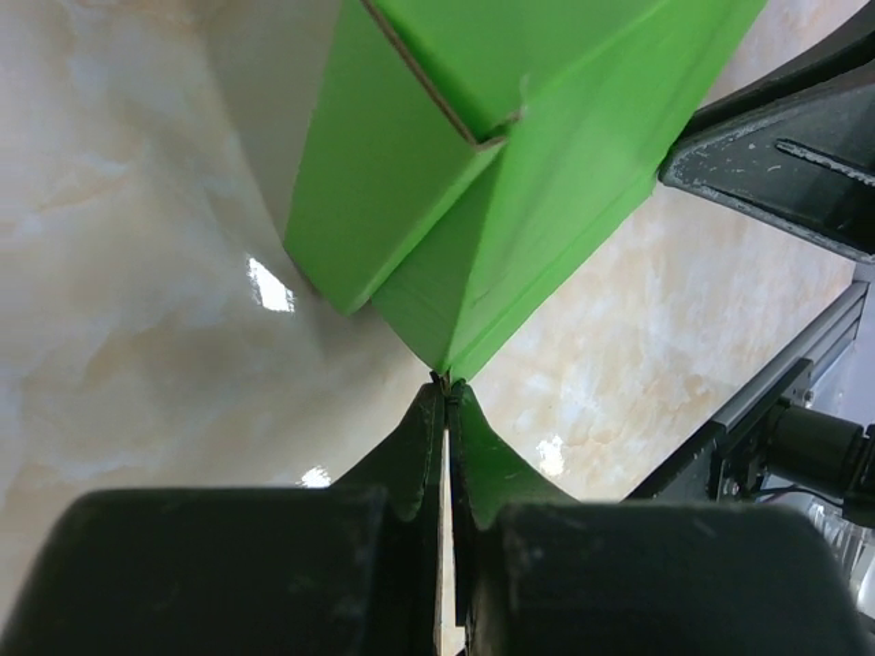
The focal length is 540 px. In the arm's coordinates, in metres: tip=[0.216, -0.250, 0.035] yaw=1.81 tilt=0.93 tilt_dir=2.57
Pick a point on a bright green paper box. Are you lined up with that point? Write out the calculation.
Bright green paper box: at (487, 135)
Spot straight below the gripper: (395, 375)
Offset right in the picture ≈ -0.043 m (measured parallel to the ground, though from here the point appears right of the landing spot)
Offset up in the picture ≈ 0.065 m
Picture right, in the arm's axes = (cos(yaw), sin(yaw)) = (cos(1.81), sin(1.81)) = (-0.237, 0.972)
Picture up, in the arm's axes = (-sin(yaw), cos(yaw)) = (-0.972, -0.237)
Move = offset right · picture right + offset up · picture up = -0.043 · (-0.237, 0.972) + 0.065 · (-0.972, -0.237) = (-0.053, -0.057) m
Target = tip + move = (0.216, -0.250) + (-0.053, -0.057) = (0.163, -0.307) m
Distance to move = √((-0.053)² + (-0.057)²) = 0.078 m
Lined up (within 0.02 m)? 0.078 ≥ 0.02, so no
